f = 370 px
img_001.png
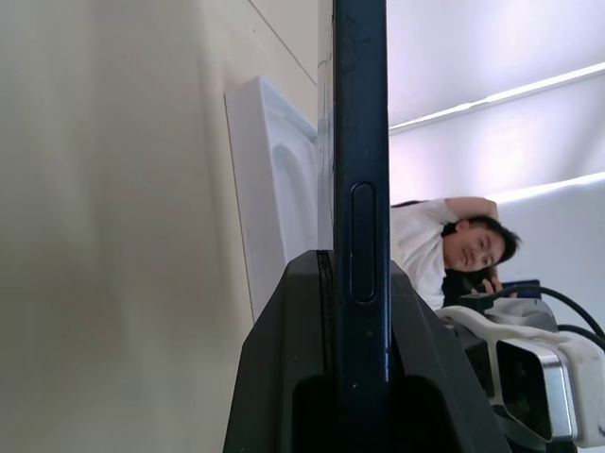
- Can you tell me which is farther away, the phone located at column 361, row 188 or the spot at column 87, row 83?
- The spot at column 87, row 83
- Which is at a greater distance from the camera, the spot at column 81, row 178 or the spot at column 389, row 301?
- The spot at column 81, row 178
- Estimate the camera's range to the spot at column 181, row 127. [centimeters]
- 16.4 cm
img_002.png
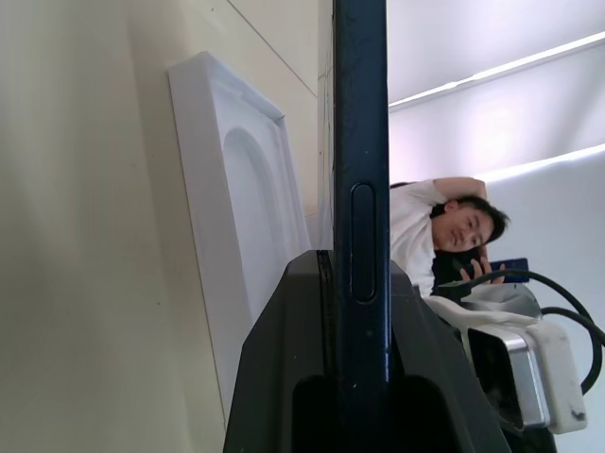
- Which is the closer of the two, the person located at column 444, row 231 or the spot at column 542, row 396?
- The spot at column 542, row 396
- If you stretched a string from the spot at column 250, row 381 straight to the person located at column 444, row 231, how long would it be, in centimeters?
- 114.7 cm
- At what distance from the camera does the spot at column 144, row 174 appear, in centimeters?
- 15.2 cm
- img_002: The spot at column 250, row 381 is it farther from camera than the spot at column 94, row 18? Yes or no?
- No
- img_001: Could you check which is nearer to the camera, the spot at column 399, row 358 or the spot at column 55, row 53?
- The spot at column 399, row 358
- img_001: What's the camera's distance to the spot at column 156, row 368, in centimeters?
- 11.8 cm
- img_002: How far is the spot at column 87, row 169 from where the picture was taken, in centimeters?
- 12.5 cm
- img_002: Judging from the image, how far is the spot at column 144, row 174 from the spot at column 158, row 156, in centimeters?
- 1.5 cm
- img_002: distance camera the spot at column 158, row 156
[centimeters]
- 16.3 cm
